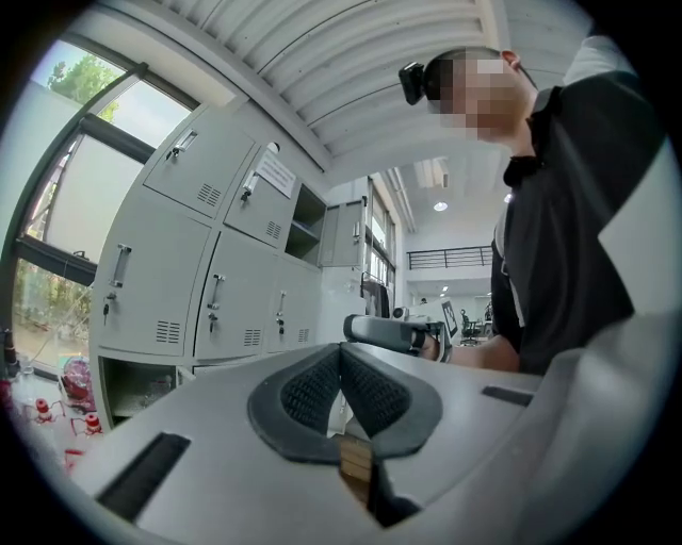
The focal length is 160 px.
From this vantage point, how far off is the surface at column 398, row 143?
Answer: ~52.8 inches
Where in the image can you see any lockers? Not visible? Then just say 'unknown'.
Answer: column 212, row 286
